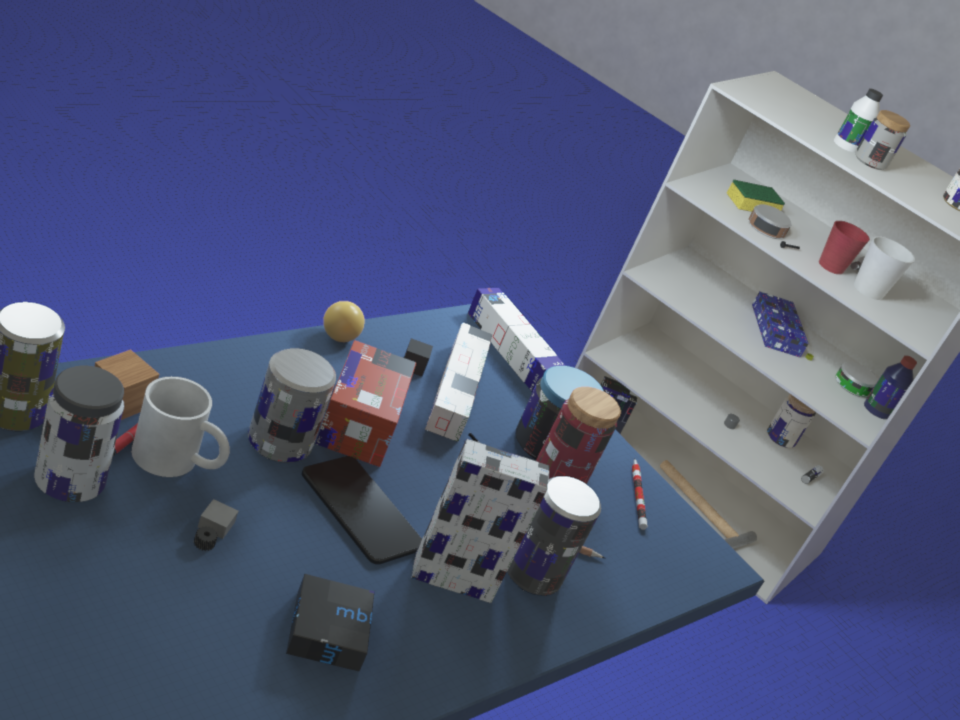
Question: What's the range from the camera to the block at (218, 518)?
Answer: 4.1 ft

Question: Could you work out the distance between the box at (331, 623) and the phone at (362, 509)?
Answer: 0.6 ft

Question: Let me know the depth of the jar at (79, 433).
Answer: 3.8 ft

Question: Range to the box at (331, 623)?
Answer: 3.9 ft

Question: Can you tell if the phone at (362, 509) is closer to the camera than pixel (77, 353)? Write 1 for yes and 0 for no.
Answer: 1

Question: What's the camera's distance to pixel (40, 378)?
Answer: 4.1 ft

